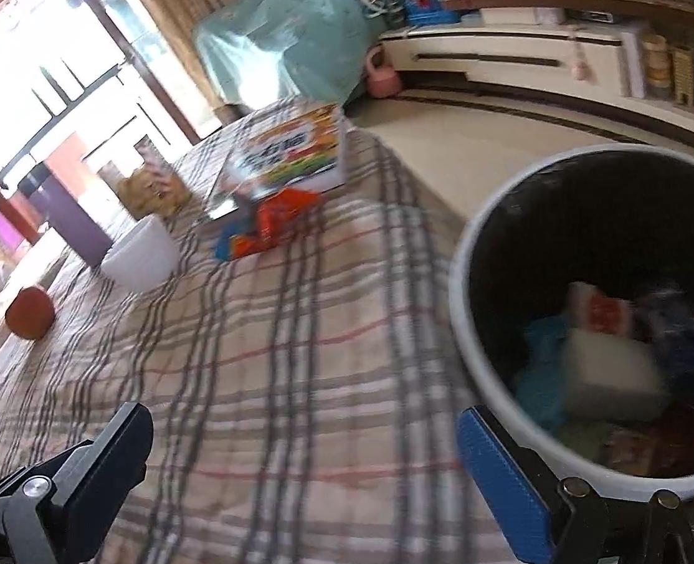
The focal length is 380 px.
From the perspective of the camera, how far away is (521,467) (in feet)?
0.25

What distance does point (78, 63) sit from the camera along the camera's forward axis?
2593 mm

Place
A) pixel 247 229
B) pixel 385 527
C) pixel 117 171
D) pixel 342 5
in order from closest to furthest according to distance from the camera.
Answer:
pixel 385 527 → pixel 247 229 → pixel 117 171 → pixel 342 5

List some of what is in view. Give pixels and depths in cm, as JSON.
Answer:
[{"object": "trash bin", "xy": [475, 306], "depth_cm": 17.3}, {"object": "book", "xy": [288, 160], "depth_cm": 37.2}]

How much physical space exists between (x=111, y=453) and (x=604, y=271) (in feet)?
0.96

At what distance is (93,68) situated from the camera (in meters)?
2.72

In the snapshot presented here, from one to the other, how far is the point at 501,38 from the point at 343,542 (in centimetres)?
147.1

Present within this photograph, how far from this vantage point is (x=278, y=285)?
26.6 cm

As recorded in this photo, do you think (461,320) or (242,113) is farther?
(242,113)

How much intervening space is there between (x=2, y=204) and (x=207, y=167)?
2421mm

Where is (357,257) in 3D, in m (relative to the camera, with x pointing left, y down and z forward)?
(-0.007, -0.016, 0.245)

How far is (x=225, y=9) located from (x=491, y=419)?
261.7cm

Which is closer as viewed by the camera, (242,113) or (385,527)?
(385,527)

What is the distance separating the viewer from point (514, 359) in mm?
209

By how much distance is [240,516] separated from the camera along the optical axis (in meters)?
0.16

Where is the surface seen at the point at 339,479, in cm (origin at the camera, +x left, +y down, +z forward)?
(0.2, 9.0, 16.0)

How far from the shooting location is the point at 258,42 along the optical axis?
1.59 metres

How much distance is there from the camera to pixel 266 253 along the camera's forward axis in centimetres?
29.7
